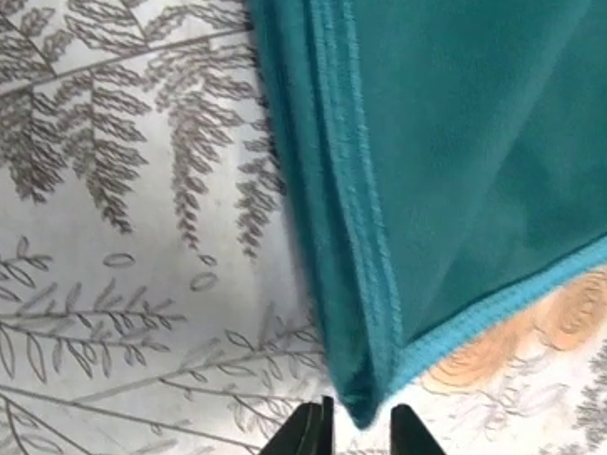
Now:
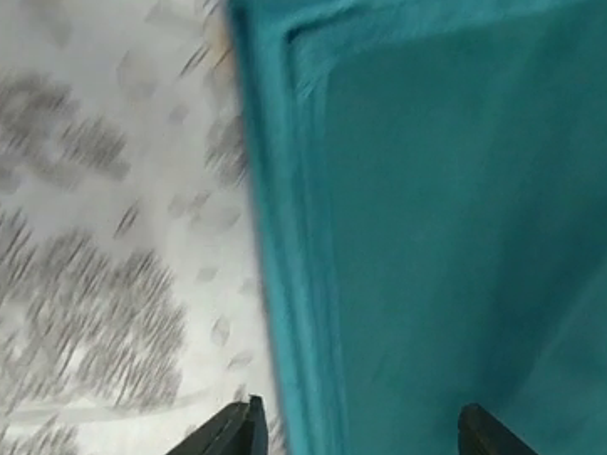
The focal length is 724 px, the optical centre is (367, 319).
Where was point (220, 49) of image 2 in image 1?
out of view
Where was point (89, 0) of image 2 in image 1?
out of view
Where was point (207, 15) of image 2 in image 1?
out of view
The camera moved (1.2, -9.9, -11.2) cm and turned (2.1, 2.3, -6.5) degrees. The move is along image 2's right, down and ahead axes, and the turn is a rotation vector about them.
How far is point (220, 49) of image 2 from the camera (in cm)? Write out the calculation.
Same point in image 1: out of view, so can't triangulate
Depth by eye ≈ 15.5 cm
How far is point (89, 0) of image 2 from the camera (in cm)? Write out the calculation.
Same point in image 1: out of view, so can't triangulate
Depth by eye ≈ 13.7 cm
